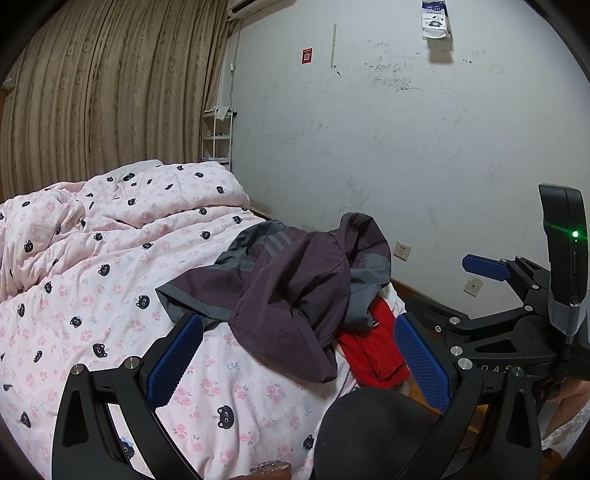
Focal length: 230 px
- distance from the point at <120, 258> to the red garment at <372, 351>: 56.8 cm
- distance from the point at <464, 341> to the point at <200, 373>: 31.2 cm
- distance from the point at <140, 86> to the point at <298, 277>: 216.1 cm
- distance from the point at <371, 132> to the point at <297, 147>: 55.8 cm
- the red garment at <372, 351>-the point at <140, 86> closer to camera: the red garment at <372, 351>
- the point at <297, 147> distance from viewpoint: 145.2 cm
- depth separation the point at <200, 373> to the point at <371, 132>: 80.2 cm
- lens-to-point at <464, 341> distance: 9.3 cm
